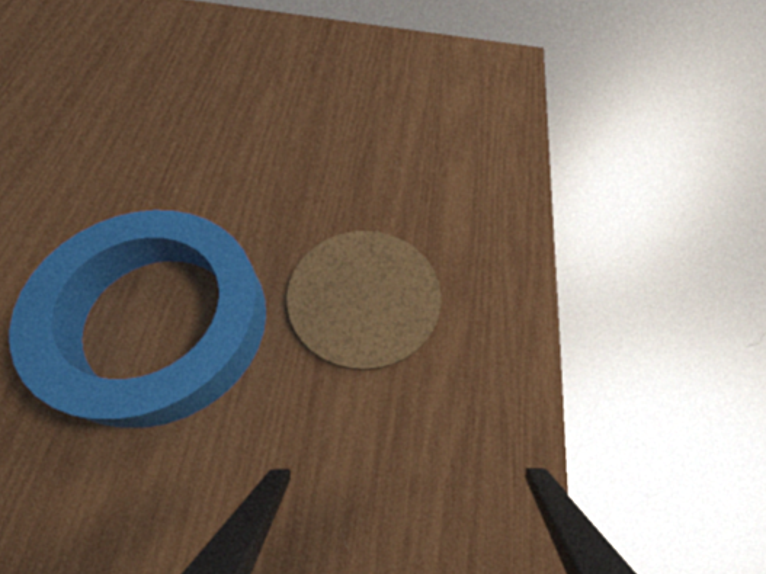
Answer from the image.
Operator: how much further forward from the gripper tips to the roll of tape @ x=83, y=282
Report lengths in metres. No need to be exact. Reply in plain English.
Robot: Moving straight along its axis, the tool tip reaches the level of the roll of tape @ x=83, y=282 after 0.10 meters.
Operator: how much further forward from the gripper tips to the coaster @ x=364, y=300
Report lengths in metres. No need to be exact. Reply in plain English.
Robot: Moving straight along its axis, the tool tip reaches the level of the coaster @ x=364, y=300 after 0.12 meters.
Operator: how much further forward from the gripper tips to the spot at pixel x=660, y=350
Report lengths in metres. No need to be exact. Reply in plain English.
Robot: Moving straight along its axis, the tool tip reaches the level of the spot at pixel x=660, y=350 after 0.12 meters.
